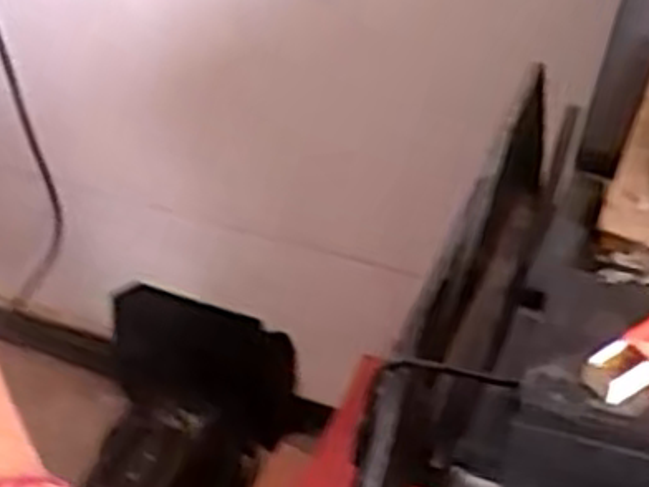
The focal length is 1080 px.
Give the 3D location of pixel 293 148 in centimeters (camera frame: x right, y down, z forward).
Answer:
(-3.6, -11.8, 136.0)

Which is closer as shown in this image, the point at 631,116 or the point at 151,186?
the point at 631,116

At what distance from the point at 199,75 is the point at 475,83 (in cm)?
35.1

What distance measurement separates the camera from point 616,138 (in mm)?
742

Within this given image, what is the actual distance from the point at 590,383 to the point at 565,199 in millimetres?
225

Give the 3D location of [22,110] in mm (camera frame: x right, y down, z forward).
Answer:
(-363, -161, 1362)

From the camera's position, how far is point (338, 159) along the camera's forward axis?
1.344 m

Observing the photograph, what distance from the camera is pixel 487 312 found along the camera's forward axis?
0.727 metres

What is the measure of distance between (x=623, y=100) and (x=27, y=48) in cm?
79.6

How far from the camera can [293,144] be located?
1.356 metres

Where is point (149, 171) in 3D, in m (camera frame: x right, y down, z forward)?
(-0.215, -0.089, 1.378)

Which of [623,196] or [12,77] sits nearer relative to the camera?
[623,196]

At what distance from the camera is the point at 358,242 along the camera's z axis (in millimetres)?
1354

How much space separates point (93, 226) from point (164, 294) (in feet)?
0.459

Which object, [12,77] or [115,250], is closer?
[12,77]

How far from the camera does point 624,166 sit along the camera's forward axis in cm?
71.8

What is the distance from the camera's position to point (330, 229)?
1370 mm

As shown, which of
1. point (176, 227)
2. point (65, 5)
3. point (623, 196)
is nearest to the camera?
point (623, 196)

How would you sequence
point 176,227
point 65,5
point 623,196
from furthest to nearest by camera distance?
point 176,227 > point 65,5 > point 623,196

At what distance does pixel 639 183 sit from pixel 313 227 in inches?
28.07

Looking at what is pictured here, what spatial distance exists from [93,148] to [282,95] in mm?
244

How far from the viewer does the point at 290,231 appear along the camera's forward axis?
1.391 metres

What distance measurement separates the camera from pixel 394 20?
1213mm
